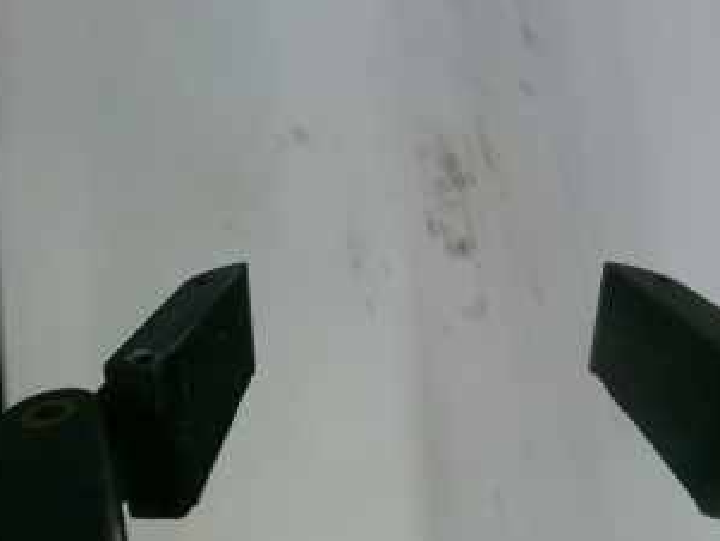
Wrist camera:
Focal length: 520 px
How far off is the spot at pixel (558,5) from the dark smudges near (455,197)?
Answer: 12.4 cm
Say the depth of the dark smudges near (455,197).
Answer: 27.2 cm
Quick check: how far is the spot at pixel (357,506) from the spot at pixel (647,252)?
Answer: 19.8 cm
Range to the spot at pixel (647,252)?
Answer: 26.8 cm
